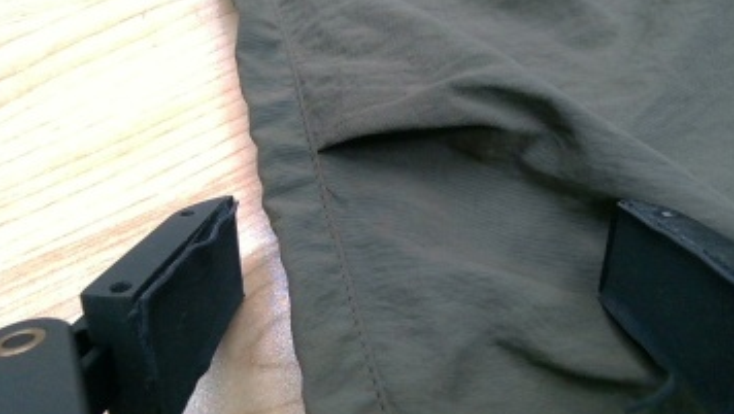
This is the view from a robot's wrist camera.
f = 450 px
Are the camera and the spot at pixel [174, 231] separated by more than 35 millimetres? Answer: yes
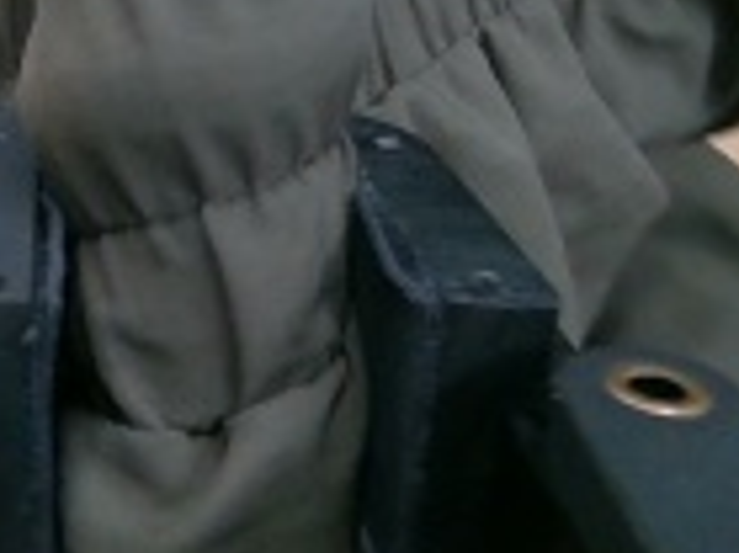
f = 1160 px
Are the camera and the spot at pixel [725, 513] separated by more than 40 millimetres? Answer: yes
